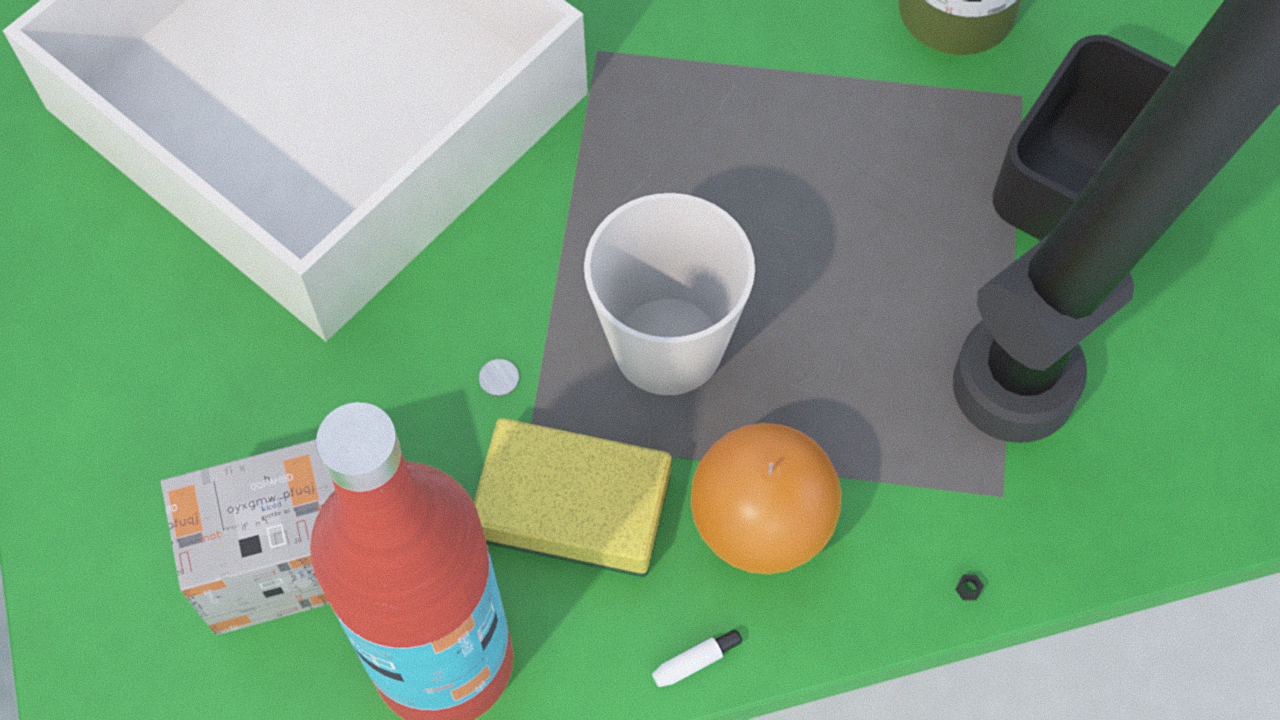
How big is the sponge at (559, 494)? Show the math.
Physical size: about 10.0 cm
Edge pixels: (481, 477), (660, 516)
Size in pixels = sqrt((660 - 481)^2 + (516 - 477)^2) = 183 px
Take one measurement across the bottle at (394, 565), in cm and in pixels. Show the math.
Physical size: about 7.3 cm
Edge pixels: (320, 585), (485, 542)
Size in pixels = sqrt((485 - 320)^2 + (585 - 542)^2) = 171 px
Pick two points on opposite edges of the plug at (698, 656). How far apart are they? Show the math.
Physical size: about 5.1 cm
Edge pixels: (655, 680), (739, 635)
Size in pixels = sqrt((739 - 655)^2 + (680 - 635)^2) = 95 px
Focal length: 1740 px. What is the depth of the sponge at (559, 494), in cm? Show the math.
Distance from the camera = focal length * physical size / size in pixels = 1740 * 10.0 / 183 = 95.1 cm
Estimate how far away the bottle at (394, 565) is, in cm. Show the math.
Distance from the camera = focal length * physical size / size in pixels = 1740 * 7.3 / 171 = 74.3 cm
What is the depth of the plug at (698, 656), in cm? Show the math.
Distance from the camera = focal length * physical size / size in pixels = 1740 * 5.1 / 95 = 93.4 cm
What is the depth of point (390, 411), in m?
0.997
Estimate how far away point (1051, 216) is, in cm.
101.4
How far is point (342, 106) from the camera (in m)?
1.084
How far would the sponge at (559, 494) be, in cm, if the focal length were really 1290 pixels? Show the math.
Distance from the camera = focal length * physical size / size in pixels = 1290 * 10.0 / 183 = 70.5 cm
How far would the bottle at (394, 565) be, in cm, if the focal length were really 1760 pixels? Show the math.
Distance from the camera = focal length * physical size / size in pixels = 1760 * 7.3 / 171 = 75.1 cm
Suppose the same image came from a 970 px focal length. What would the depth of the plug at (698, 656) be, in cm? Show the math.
Distance from the camera = focal length * physical size / size in pixels = 970 * 5.1 / 95 = 52.1 cm
